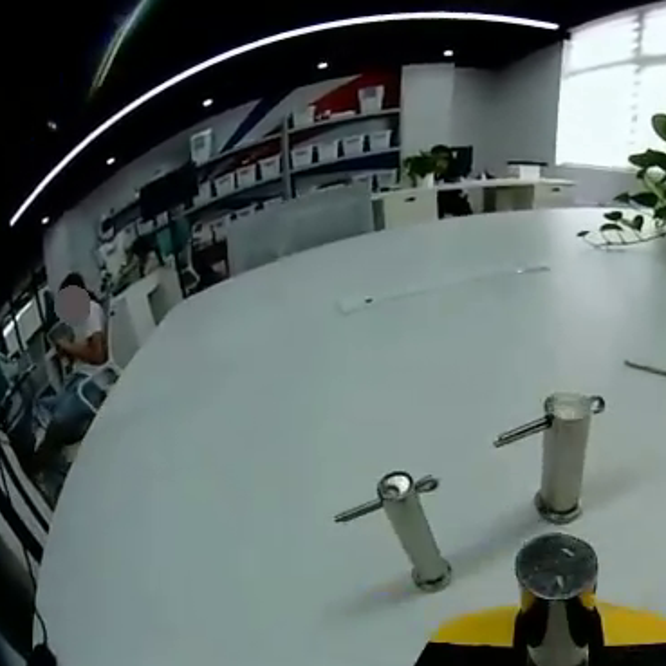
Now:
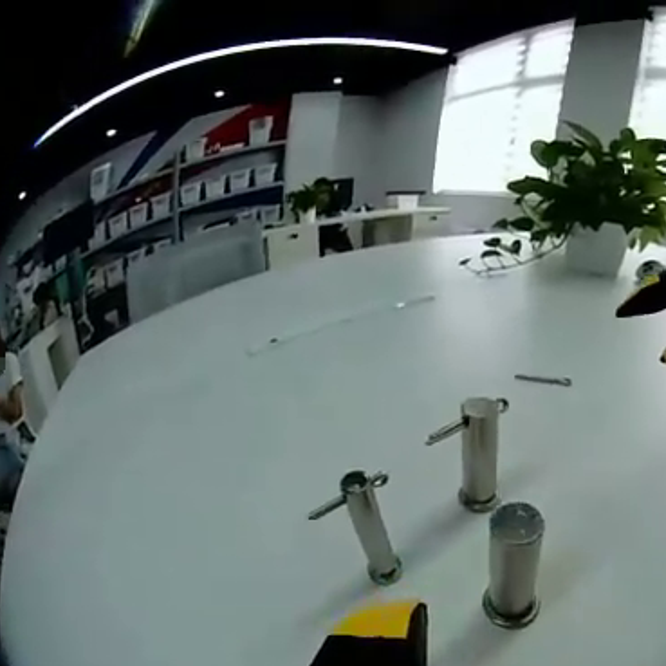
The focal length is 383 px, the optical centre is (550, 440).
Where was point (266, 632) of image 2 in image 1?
[296, 615]
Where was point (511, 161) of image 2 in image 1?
[633, 137]
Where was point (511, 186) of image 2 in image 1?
[633, 159]
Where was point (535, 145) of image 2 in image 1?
[656, 118]
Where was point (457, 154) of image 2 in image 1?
[578, 127]
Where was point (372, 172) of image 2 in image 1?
[491, 141]
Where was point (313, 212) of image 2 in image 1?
[430, 177]
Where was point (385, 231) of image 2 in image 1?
[506, 199]
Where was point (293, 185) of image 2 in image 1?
[409, 150]
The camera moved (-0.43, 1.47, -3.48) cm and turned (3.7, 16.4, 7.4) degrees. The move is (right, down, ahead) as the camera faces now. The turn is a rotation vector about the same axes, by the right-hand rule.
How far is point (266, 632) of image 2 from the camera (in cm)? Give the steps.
In image 1: (296, 615)
Lens distortion: too large to triangulate
Depth by eye: about 12.8 cm
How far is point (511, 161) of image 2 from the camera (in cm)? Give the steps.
In image 1: (633, 137)
Lens distortion: too large to triangulate
Depth by eye: about 274.6 cm
